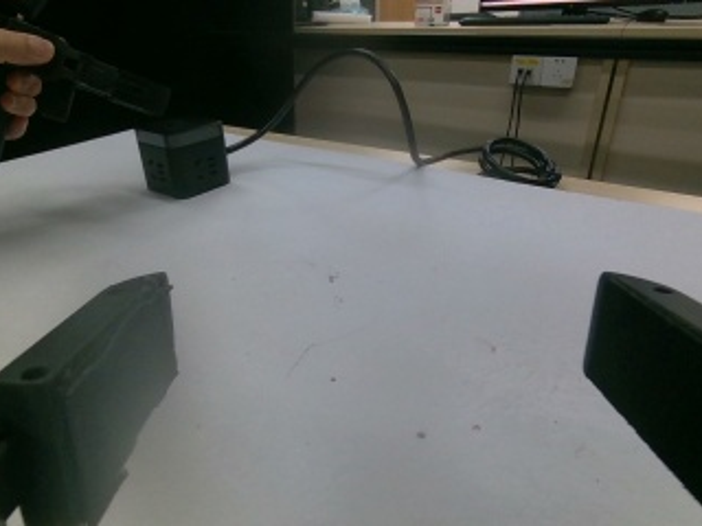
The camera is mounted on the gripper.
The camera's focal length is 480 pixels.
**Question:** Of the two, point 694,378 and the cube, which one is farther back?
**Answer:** the cube

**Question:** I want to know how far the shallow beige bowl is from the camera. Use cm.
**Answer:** shallow beige bowl not found

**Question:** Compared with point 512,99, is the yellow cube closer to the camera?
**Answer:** no yellow cube in this image

